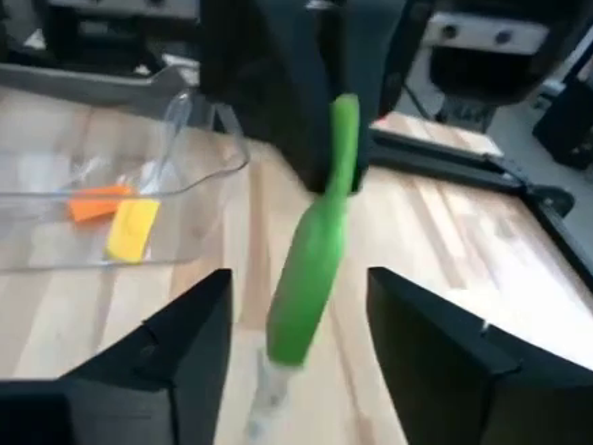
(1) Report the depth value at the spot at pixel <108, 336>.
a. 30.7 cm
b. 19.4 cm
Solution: a. 30.7 cm
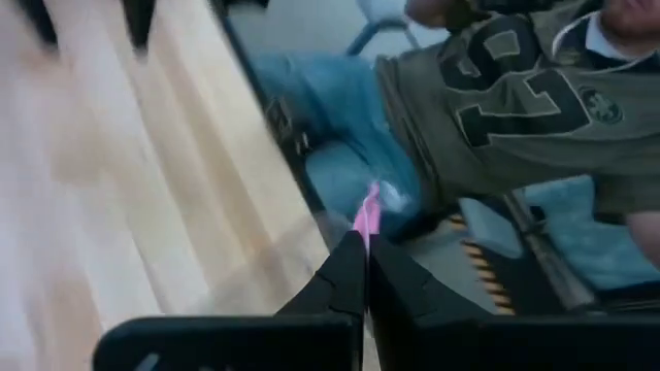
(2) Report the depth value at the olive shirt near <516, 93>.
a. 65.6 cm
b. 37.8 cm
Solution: a. 65.6 cm
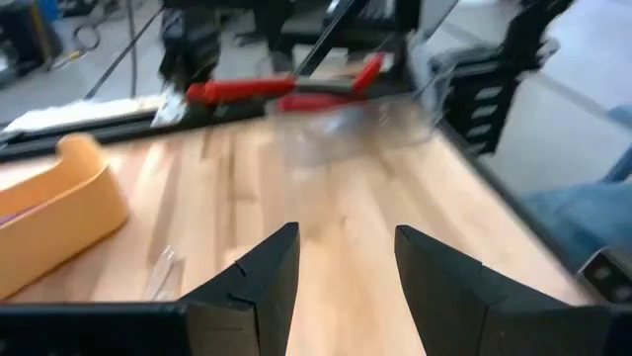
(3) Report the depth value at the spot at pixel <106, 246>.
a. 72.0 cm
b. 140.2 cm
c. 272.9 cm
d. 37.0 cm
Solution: d. 37.0 cm
